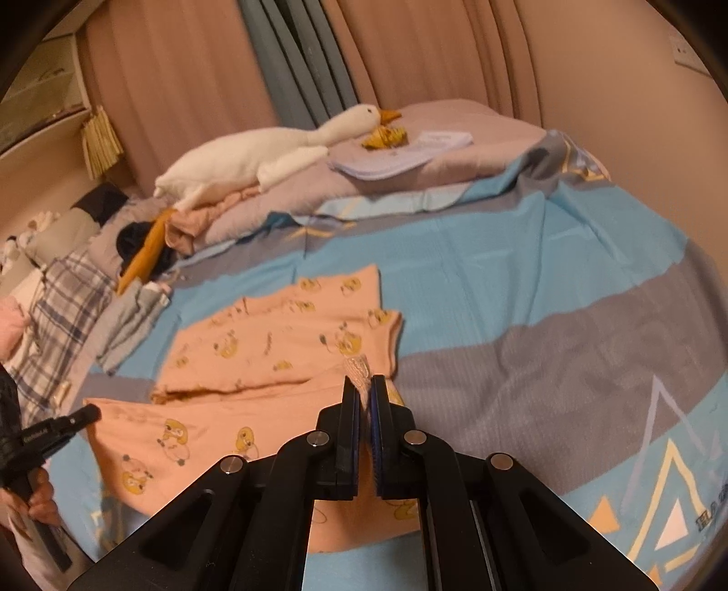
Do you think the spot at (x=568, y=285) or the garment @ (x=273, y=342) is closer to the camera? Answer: spot at (x=568, y=285)
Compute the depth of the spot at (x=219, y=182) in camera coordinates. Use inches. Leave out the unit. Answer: 27
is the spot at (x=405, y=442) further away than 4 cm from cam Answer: Yes
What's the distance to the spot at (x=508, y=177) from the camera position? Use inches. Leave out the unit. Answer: 17
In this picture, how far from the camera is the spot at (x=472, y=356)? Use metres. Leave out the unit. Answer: 0.24
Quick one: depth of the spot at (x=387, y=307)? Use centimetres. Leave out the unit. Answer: 32
